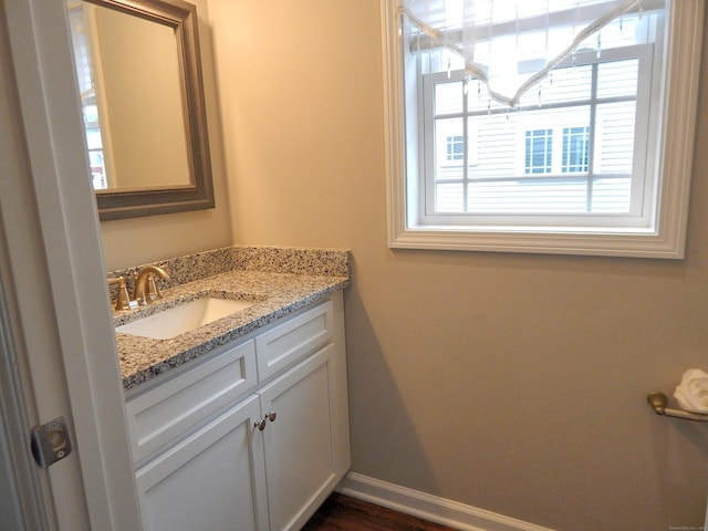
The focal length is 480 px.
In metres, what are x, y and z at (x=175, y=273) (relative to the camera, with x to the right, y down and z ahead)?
(-0.65, 0.03, 1.74)

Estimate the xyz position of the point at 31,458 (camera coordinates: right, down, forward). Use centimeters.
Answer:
(-38, 23, 57)

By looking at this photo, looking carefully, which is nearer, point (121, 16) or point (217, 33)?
point (121, 16)

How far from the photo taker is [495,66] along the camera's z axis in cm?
145

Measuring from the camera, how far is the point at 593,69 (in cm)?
143

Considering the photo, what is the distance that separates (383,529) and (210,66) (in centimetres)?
186

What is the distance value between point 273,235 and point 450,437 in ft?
3.32

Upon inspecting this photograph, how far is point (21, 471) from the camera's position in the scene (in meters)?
0.57

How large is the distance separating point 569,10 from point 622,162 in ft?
1.52

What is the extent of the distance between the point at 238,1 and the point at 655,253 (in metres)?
1.62

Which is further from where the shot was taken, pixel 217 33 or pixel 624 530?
pixel 217 33

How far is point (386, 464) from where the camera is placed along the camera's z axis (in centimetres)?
188

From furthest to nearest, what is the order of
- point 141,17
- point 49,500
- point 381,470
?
point 381,470 > point 141,17 > point 49,500

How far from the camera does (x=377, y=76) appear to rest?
1597mm

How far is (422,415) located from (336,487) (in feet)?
1.70

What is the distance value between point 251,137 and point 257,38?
1.16 ft

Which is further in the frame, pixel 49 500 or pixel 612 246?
pixel 612 246

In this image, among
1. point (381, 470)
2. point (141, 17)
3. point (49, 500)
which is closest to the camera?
point (49, 500)

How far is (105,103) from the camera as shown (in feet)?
5.02

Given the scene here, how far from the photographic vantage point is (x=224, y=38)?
183cm

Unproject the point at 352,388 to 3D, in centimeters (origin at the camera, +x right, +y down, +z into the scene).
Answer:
(-1, 48, 188)

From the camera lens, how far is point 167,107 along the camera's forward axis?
171 centimetres

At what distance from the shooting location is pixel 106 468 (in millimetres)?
654
